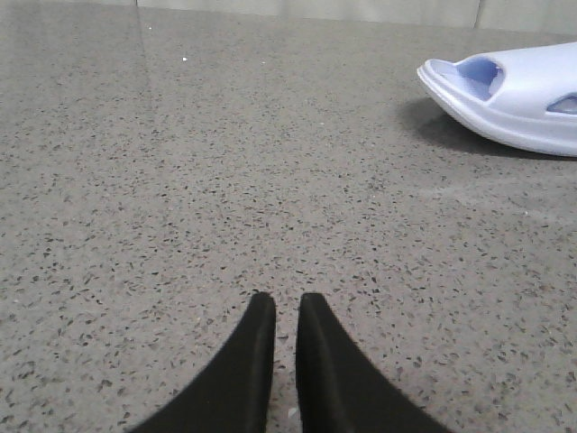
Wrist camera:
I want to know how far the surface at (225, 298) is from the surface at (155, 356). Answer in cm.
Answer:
3
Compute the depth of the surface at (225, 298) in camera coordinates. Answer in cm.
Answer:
18
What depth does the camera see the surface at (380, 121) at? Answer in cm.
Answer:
33
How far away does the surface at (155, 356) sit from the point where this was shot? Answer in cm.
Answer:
15
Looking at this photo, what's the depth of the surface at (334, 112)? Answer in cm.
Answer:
34
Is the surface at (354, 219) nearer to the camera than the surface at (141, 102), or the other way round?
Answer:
surface at (354, 219)
